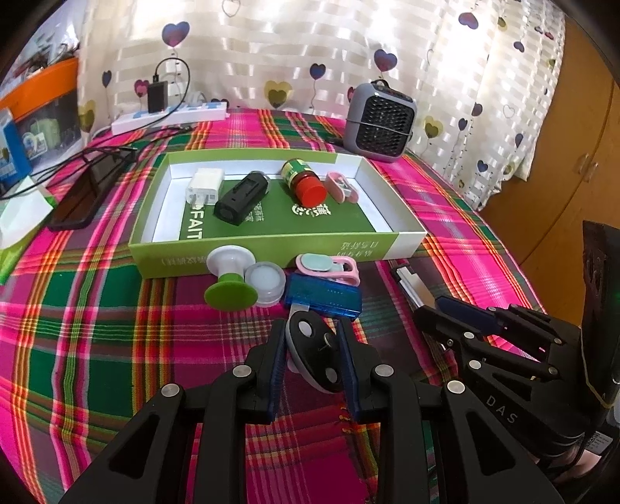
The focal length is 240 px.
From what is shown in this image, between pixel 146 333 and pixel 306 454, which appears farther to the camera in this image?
pixel 146 333

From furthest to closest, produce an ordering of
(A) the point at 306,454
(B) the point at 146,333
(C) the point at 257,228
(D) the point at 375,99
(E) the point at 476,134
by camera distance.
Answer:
(E) the point at 476,134 → (D) the point at 375,99 → (C) the point at 257,228 → (B) the point at 146,333 → (A) the point at 306,454

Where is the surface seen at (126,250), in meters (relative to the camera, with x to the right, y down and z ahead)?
(-0.154, -0.011, 0.158)

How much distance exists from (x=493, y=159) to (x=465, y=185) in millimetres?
177

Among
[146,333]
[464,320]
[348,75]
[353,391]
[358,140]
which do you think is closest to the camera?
[353,391]

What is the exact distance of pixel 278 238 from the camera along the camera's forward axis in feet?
0.498

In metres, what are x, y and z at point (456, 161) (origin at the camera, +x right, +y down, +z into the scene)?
(0.588, -0.408, 0.762)

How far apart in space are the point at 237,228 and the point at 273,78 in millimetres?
459

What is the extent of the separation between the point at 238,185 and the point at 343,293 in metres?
0.132

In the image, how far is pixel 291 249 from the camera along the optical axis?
164 mm

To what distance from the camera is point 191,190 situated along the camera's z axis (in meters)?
0.195

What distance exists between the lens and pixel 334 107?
1.705 ft

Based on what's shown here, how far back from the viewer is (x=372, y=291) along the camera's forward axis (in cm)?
18.7

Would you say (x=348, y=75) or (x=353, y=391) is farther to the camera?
(x=348, y=75)

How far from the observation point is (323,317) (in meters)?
0.161

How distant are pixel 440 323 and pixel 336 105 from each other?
586mm

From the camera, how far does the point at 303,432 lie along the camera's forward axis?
109 millimetres

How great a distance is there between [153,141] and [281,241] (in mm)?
329

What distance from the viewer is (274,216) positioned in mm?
218

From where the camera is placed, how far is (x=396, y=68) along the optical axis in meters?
0.433

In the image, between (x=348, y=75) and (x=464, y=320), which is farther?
(x=348, y=75)

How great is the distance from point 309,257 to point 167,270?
0.101m

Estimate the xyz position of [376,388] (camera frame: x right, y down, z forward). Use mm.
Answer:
(23, 43, 72)
